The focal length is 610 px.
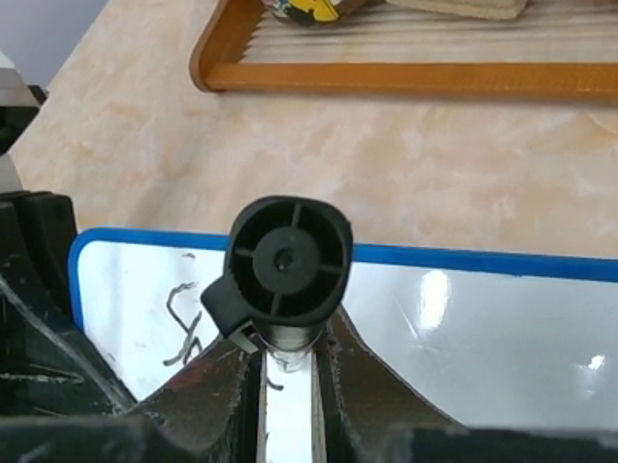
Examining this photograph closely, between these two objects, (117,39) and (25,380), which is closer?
(25,380)

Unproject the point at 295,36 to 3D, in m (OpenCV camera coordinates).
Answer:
(-0.011, -0.157, 0.484)

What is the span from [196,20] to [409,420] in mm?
557

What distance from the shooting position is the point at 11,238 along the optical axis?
0.274m

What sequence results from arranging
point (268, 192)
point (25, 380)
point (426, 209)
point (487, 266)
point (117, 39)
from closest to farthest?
point (487, 266) → point (25, 380) → point (426, 209) → point (268, 192) → point (117, 39)

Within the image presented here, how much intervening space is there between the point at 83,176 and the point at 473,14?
363mm

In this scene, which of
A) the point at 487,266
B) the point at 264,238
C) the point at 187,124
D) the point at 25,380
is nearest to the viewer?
the point at 264,238

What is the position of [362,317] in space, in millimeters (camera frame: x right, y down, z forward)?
(18, 28, 200)

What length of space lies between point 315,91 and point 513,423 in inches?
12.64

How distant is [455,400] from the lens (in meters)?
0.189

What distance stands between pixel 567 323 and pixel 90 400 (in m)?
0.203

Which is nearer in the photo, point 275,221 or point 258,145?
point 275,221

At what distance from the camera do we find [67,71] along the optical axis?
65.1 cm

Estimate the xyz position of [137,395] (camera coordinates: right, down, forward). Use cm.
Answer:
(-7.5, 7.2, 26.5)

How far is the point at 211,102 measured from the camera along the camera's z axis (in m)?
0.508

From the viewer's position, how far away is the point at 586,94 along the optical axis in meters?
0.327

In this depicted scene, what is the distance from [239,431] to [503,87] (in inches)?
12.61

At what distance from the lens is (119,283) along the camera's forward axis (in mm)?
259

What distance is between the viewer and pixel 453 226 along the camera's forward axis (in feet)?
1.156

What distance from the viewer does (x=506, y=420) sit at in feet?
0.597

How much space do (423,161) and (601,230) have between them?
11.5 centimetres

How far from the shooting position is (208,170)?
0.474 metres

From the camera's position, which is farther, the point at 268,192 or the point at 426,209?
the point at 268,192
